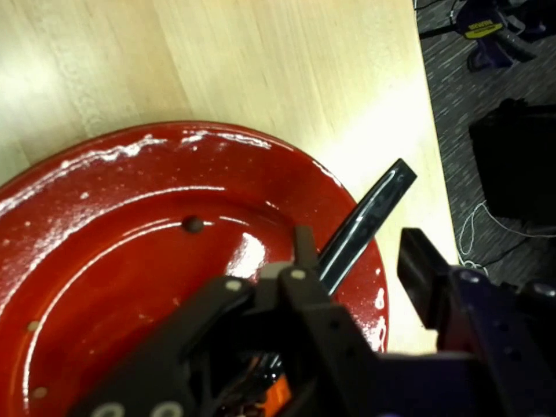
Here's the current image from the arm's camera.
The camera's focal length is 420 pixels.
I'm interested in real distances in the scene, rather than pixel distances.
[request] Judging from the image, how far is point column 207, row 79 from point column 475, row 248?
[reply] Roughly 204.8 centimeters
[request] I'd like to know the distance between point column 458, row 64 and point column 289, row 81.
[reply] Roughly 180.0 centimeters
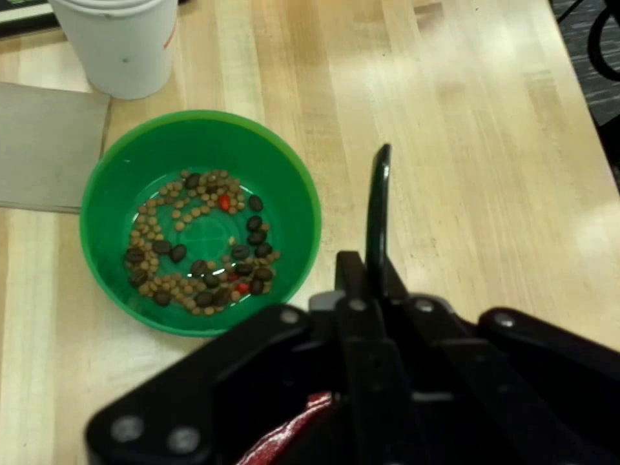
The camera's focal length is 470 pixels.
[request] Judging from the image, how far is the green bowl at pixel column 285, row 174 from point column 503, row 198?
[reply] Roughly 16.9 centimeters
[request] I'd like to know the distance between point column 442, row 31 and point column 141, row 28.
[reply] Roughly 24.5 centimeters
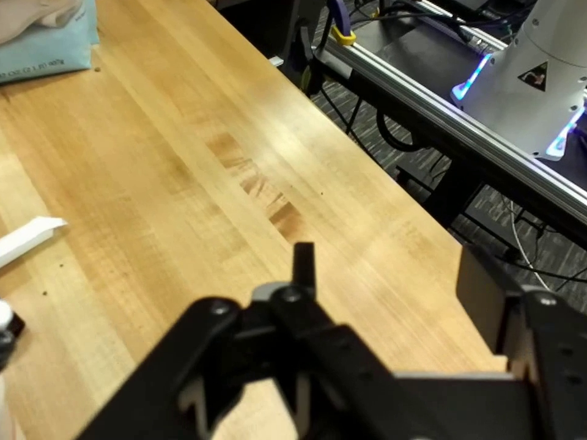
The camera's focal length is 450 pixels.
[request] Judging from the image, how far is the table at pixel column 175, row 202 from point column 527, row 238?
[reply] Roughly 175.5 centimeters
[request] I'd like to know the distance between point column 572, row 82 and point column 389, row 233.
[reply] Roughly 36.9 centimeters
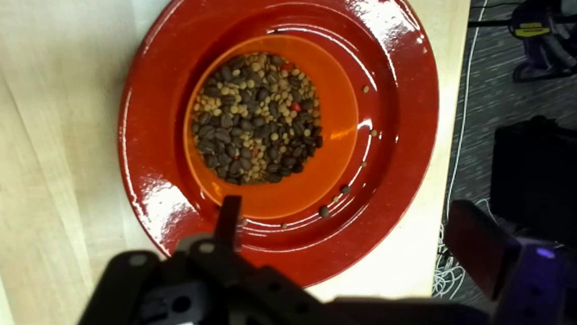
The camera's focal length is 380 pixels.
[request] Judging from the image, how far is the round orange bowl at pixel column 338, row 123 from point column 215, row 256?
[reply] Roughly 20.2 centimeters
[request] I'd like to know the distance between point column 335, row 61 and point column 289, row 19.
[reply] Roughly 4.6 centimeters
